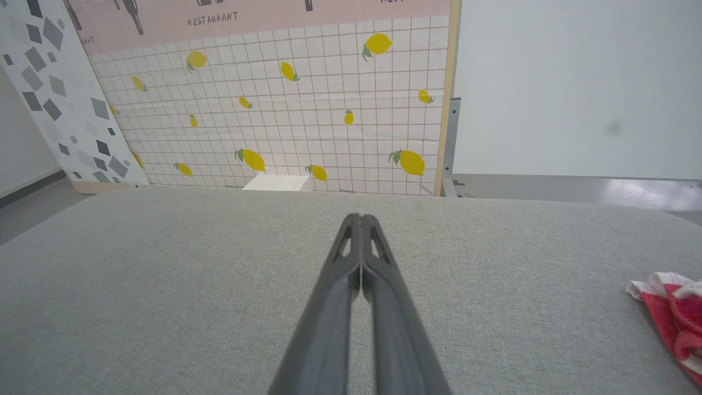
hey which is further back, point 541,18 or point 209,145
point 209,145
I'd like the distance from the camera to point 275,22. I need it in inches.
30.1 inches
Give the range difference of point 72,168 relative to point 650,297. I need it in inches.
41.7 inches
When you look at this picture and think about how far things are from the camera, which would you say is nearer, point 294,157 or point 583,344?
point 583,344
